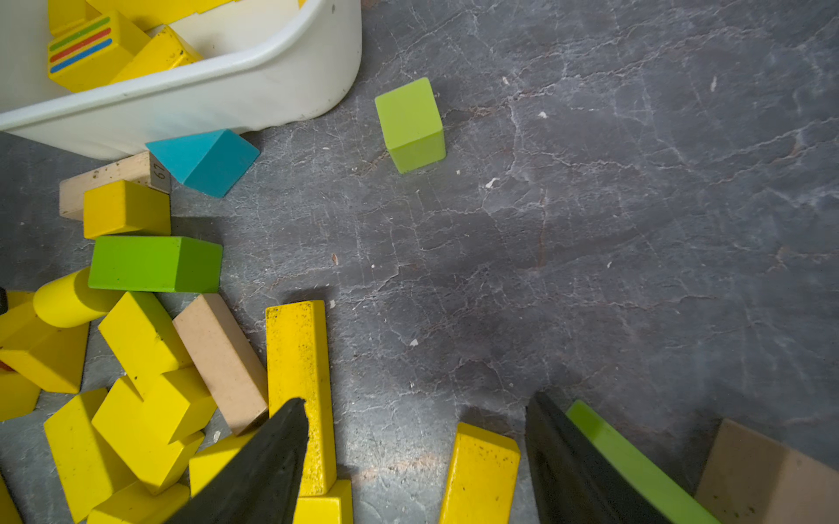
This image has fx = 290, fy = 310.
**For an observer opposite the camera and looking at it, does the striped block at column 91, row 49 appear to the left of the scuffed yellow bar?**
no

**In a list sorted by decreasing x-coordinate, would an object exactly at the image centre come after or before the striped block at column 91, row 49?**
before

